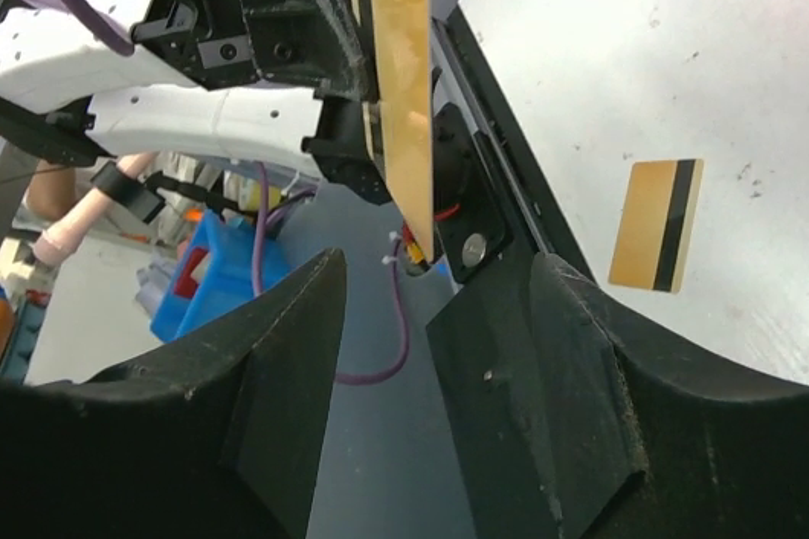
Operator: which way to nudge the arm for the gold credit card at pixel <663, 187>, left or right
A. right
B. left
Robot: A.
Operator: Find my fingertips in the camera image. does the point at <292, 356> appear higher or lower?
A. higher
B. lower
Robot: B.
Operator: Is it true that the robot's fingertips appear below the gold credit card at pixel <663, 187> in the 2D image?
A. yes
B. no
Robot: A.
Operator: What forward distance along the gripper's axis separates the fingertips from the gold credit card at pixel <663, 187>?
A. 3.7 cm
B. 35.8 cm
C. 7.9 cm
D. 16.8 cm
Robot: D.
